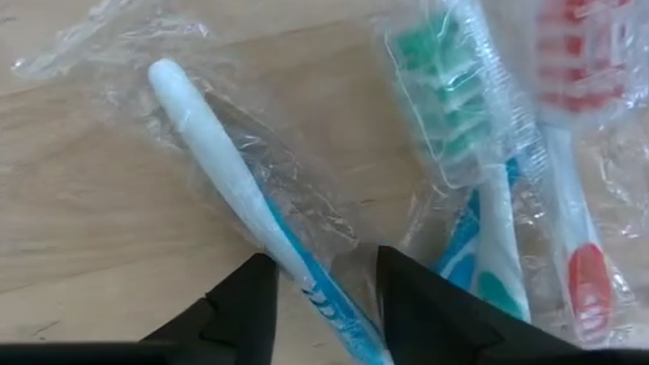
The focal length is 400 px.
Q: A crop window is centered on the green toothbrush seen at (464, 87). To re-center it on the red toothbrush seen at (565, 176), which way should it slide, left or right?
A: right
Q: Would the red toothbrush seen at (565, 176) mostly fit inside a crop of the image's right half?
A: yes
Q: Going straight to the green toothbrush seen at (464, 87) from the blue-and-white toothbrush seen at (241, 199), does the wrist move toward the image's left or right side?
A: right
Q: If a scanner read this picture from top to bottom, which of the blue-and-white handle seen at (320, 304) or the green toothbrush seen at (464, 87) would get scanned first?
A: the green toothbrush
